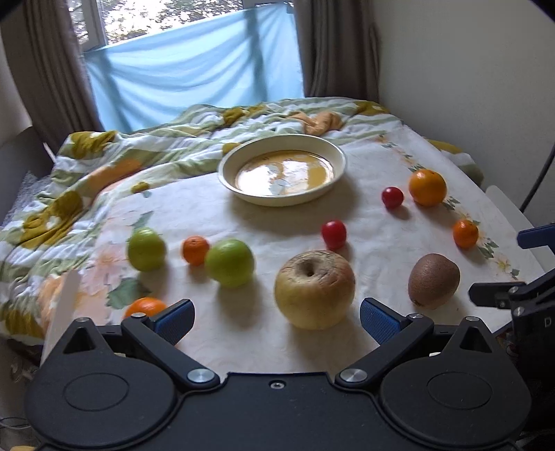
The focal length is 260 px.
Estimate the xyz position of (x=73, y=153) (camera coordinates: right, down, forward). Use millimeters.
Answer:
(-918, -401, 837)

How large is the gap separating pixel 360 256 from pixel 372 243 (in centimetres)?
2.7

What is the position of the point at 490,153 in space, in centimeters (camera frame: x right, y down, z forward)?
(75.7, -31.8, 64.7)

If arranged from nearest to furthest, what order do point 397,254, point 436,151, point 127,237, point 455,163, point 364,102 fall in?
point 397,254 < point 127,237 < point 436,151 < point 455,163 < point 364,102

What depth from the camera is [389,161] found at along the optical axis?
16.36 inches

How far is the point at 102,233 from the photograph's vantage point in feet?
1.188

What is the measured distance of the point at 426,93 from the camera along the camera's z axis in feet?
2.860

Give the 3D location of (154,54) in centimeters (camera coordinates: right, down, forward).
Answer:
(-72.0, -109.6, 108.0)

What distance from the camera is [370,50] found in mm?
1078

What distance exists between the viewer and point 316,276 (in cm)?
20.0

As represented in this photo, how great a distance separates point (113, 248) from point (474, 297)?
0.437 metres

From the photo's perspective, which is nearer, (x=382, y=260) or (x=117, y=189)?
(x=382, y=260)

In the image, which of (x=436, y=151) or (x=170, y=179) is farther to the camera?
(x=170, y=179)

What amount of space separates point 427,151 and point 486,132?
537 mm

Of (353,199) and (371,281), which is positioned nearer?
(371,281)

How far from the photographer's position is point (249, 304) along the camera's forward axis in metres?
0.256

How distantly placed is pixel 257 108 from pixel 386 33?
2.686 ft

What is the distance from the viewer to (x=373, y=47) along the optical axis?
1050mm

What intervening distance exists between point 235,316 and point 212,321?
2.5cm

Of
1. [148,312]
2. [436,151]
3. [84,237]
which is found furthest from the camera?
[84,237]

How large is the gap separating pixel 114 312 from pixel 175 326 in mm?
210

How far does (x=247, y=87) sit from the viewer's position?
4.499ft

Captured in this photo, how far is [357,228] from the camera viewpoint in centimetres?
31.3
